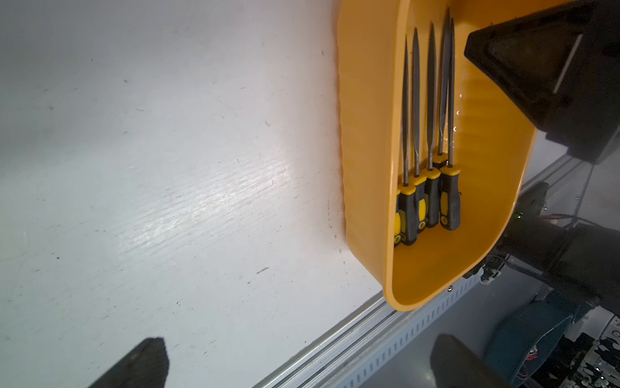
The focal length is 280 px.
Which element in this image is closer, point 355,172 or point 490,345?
point 355,172

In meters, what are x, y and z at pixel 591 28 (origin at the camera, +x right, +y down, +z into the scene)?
(0.142, -0.078, 0.144)

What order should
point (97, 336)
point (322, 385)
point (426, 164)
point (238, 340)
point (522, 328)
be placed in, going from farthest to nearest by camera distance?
point (522, 328), point (322, 385), point (426, 164), point (238, 340), point (97, 336)

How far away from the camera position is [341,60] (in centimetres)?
17.6

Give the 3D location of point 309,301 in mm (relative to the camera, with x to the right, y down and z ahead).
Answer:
(-1, 94, 264)

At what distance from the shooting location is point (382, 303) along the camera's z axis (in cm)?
33.8

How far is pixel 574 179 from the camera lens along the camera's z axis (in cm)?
54.4

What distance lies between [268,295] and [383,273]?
0.319 ft

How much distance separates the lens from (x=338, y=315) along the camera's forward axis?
0.30m

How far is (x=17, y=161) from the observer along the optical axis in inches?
4.73

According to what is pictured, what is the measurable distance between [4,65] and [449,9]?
0.27m

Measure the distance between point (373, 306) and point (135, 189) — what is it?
0.28 m

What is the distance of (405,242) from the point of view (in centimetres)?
27.6

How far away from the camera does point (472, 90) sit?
26.1cm

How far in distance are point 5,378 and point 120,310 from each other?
6.1 centimetres

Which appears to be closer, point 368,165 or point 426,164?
point 368,165

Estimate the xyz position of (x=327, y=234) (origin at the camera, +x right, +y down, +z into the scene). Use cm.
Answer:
(1.5, 3.3, 24.5)

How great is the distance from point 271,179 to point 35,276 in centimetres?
13.6

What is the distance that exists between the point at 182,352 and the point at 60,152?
0.504 ft

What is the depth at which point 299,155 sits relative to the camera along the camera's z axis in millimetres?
199

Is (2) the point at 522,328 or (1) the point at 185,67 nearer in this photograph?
(1) the point at 185,67

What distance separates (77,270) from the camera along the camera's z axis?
0.15 metres

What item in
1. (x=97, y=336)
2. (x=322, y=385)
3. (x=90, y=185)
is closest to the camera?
(x=90, y=185)
